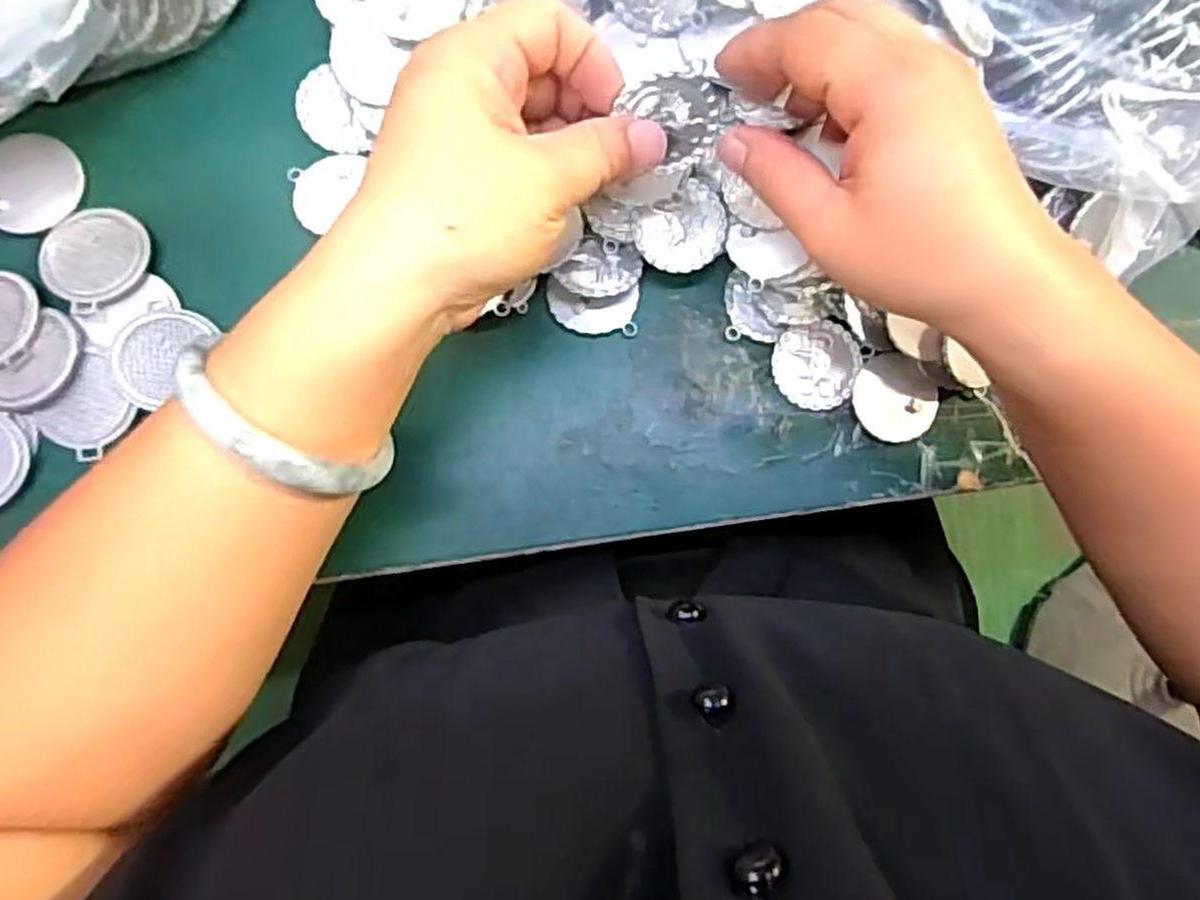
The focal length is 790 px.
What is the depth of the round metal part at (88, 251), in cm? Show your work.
Opposite edges: (37, 257), (152, 257)
Physical size: about 4.5 cm
Apparent size = 152 - 37 = 115 px
Depth = focal length * physical size / apparent size = 790 * 4.5 / 115 = 30.9 cm
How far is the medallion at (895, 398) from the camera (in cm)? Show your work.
Opposite edges: (894, 352), (894, 444)
Physical size: about 3.9 cm
Apparent size = 444 - 352 = 92 px
Depth = focal length * physical size / apparent size = 790 * 3.9 / 92 = 33.5 cm
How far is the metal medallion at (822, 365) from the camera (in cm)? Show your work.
Opposite edges: (770, 364), (863, 364)
Physical size: about 3.8 cm
Apparent size = 863 - 770 = 93 px
Depth = focal length * physical size / apparent size = 790 * 3.8 / 93 = 32.3 cm
